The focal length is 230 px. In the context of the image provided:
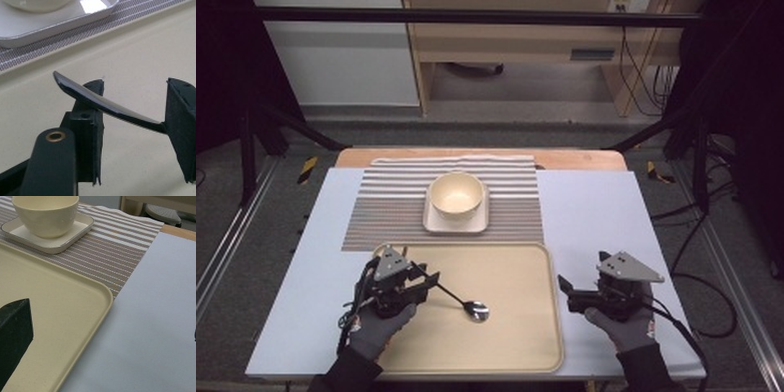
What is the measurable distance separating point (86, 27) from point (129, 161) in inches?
5.73

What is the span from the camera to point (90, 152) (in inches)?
3.07

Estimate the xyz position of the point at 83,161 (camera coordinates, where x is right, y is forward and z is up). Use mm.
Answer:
(-5, 79, -21)

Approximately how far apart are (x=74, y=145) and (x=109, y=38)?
0.172 meters

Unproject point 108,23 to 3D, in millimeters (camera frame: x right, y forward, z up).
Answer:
(12, 248, 81)

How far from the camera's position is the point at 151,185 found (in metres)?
0.154

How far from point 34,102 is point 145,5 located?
7.00 inches

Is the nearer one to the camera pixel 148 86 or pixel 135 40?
pixel 148 86

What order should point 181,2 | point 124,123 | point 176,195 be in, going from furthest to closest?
point 181,2, point 124,123, point 176,195

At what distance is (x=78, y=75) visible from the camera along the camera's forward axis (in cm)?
20.2

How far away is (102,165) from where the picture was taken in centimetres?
16.0

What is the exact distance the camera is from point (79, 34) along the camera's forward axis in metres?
0.234

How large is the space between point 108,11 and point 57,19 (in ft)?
0.181

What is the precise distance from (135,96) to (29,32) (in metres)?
0.111

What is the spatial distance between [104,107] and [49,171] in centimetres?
3.2

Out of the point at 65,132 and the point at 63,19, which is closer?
the point at 65,132

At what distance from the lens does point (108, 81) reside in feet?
0.656

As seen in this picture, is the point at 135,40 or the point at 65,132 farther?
the point at 135,40

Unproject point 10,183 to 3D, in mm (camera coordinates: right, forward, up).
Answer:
(-24, 67, -24)

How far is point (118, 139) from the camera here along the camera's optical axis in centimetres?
17.1

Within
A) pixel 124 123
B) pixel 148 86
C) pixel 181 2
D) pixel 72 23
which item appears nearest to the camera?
pixel 124 123

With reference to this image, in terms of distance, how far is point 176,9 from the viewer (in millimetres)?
254

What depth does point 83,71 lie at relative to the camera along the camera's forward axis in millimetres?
205
